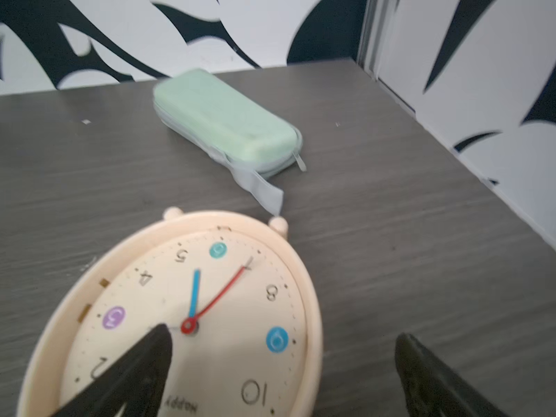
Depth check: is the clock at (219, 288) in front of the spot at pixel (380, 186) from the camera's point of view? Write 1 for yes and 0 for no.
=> 1
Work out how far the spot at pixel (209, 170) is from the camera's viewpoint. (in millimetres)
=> 238 millimetres
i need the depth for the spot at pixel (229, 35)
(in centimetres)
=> 39.7 centimetres
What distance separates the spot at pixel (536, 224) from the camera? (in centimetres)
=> 23.2 centimetres
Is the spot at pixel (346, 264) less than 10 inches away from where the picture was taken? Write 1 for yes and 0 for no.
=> 1
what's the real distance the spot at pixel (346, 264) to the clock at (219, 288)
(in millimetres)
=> 90 millimetres
